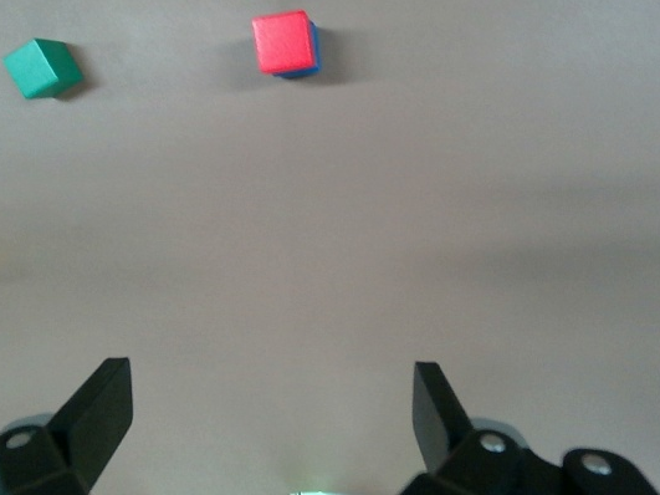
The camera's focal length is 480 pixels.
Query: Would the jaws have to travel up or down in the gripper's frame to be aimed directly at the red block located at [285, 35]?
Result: up
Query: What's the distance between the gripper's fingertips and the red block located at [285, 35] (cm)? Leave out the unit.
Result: 34.7
